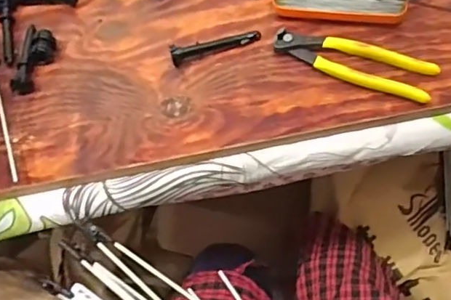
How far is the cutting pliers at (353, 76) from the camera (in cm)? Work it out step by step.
Edge pixels: (273, 46), (429, 95)
True span across the view ~ 16.6 cm
Apparent span = sqrt((429 - 273)**2 + (95 - 46)**2) = 164 px
Focal length ~ 490 px
Depth = focal length * true span / apparent span = 490 * 16.6 / 164 = 49.6 cm
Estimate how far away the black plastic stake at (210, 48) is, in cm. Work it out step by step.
Edge pixels: (171, 59), (258, 31)
True span across the view ~ 9.6 cm
Apparent span = sqrt((258 - 171)**2 + (59 - 31)**2) = 91 px
Depth = focal length * true span / apparent span = 490 * 9.6 / 91 = 51.7 cm
